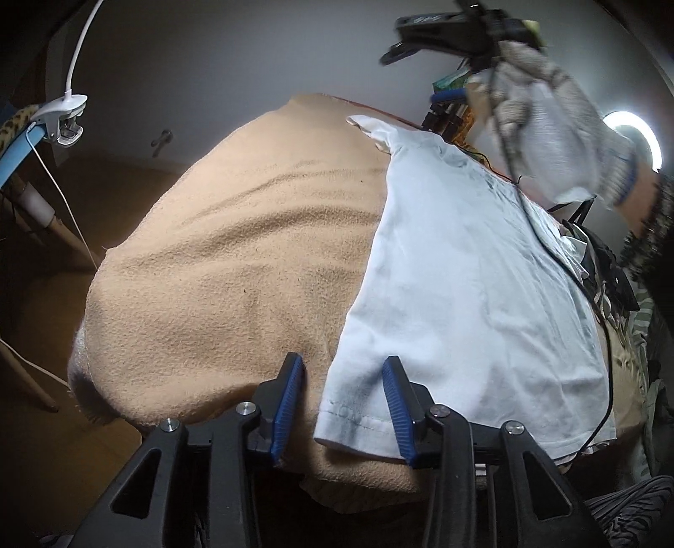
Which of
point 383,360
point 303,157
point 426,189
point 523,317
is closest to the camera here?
point 383,360

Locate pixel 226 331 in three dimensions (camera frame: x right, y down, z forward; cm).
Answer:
(-5.4, 2.1, 11.5)

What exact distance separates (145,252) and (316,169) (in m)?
0.165

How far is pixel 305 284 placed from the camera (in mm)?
145

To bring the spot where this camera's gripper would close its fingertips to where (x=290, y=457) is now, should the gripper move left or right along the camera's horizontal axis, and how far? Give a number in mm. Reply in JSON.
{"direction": "left", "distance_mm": 20}

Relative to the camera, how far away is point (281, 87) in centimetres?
47.4

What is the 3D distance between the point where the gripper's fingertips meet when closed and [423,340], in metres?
0.055

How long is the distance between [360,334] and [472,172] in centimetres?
41.2

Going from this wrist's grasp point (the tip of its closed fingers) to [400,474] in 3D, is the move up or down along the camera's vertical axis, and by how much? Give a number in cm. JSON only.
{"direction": "down", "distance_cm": 5.7}

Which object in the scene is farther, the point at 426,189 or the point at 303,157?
the point at 426,189

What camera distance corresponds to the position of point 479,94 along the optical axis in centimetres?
14.8

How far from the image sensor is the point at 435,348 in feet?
0.482

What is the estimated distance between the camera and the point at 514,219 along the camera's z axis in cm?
32.8

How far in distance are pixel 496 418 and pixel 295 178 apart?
9.35 inches

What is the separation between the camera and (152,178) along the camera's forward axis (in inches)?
25.31

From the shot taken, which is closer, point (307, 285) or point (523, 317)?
point (307, 285)

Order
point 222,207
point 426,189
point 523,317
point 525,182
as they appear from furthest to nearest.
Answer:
point 525,182
point 426,189
point 523,317
point 222,207

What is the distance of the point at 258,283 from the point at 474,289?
164 millimetres

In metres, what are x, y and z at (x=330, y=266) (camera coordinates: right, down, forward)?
(-0.005, -0.013, 0.159)

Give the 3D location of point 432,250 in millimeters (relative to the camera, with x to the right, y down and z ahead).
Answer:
(79, -31, 201)

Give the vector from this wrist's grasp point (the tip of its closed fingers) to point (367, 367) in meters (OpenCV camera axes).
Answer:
(0.015, 0.005, -0.009)

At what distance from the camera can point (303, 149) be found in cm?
24.2

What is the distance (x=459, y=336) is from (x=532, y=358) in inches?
3.40

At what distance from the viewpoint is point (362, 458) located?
0.100m

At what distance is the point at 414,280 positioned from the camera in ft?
0.571

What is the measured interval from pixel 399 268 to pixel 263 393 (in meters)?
0.127

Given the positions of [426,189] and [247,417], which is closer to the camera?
[247,417]
